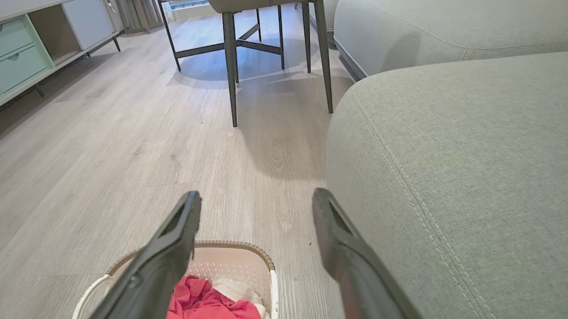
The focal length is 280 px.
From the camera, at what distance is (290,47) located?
1.839 m

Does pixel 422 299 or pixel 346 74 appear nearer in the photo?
pixel 422 299

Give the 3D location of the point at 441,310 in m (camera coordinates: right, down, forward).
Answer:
(0.127, 0.123, 0.236)

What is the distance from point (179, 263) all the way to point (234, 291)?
1.568ft

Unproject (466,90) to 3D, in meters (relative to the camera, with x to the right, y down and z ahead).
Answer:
(0.249, -0.095, 0.395)

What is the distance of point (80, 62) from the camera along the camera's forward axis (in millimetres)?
2397

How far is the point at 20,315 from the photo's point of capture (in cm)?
54.1

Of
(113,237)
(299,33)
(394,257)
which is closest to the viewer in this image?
(394,257)

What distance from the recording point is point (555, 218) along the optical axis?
23.8 cm

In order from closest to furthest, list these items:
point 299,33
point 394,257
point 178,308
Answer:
point 394,257 < point 178,308 < point 299,33

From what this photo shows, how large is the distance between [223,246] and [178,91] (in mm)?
1234

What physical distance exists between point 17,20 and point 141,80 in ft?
2.434

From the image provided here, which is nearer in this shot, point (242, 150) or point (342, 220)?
point (342, 220)

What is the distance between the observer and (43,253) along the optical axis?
674 mm

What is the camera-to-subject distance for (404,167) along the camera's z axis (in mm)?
327

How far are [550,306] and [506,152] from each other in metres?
0.150

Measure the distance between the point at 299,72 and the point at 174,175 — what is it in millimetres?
919

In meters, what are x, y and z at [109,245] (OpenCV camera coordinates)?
(-0.460, 0.229, 0.679)

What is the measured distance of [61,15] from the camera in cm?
176.5

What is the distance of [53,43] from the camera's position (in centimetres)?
187.3

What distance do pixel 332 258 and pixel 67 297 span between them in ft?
2.483

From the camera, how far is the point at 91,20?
204.6 centimetres

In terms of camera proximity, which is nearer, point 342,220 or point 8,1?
point 342,220
